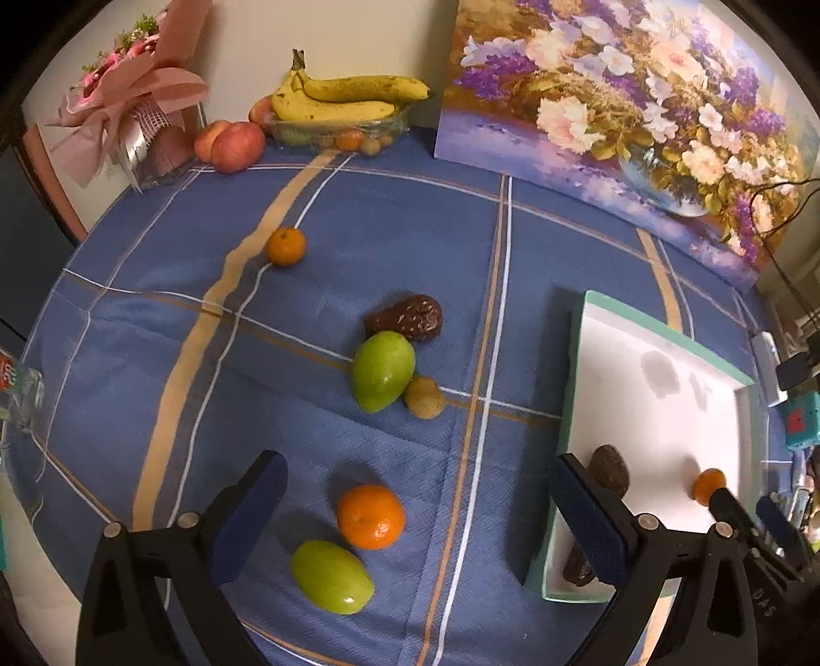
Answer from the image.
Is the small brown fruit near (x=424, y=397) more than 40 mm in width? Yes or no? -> no
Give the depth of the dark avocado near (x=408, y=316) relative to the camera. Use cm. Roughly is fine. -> 21 cm.
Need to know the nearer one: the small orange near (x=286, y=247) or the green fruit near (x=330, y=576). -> Pretty sure it's the green fruit.
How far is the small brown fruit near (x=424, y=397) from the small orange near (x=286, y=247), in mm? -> Around 162 mm, point to point.
